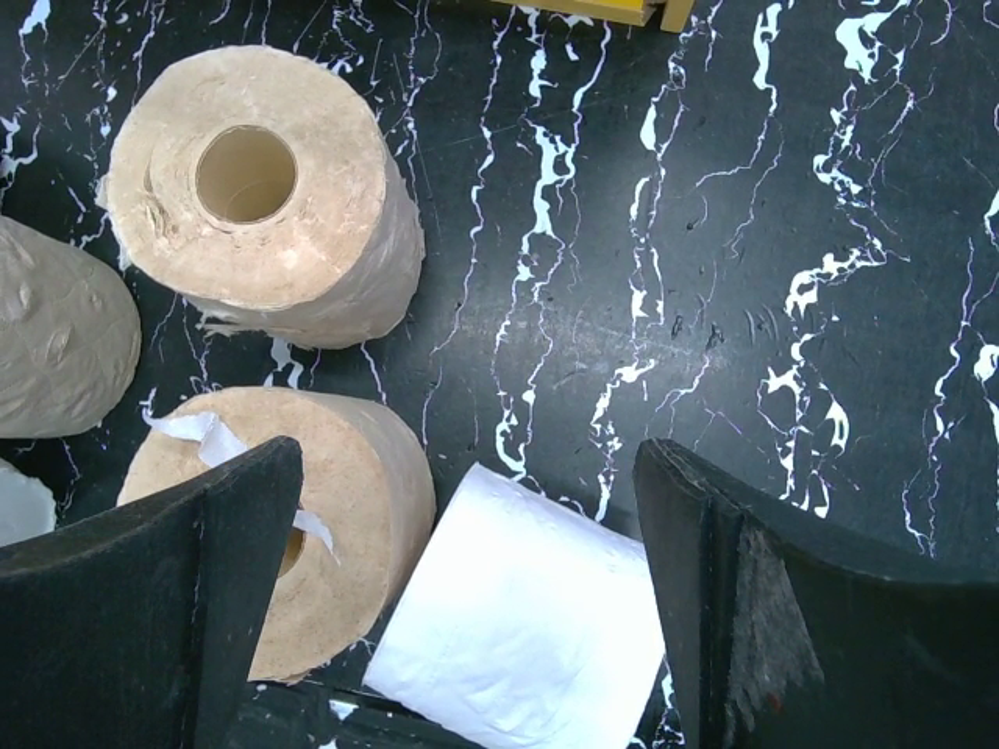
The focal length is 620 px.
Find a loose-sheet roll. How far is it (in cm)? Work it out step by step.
Location: (522, 640)
Edge pixels: (413, 572), (650, 688)
Size in pixels = √((650 − 413)² + (688 − 572)²) = 264 px
Physical size ≈ 9.9 cm
Depth = focal length × physical size / size in pixels = 620 × 9.9 / 264 = 23.2 cm
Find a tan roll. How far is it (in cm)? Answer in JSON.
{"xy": [71, 339], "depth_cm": 28.9}
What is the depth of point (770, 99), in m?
0.345
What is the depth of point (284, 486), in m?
0.138
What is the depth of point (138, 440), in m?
0.342
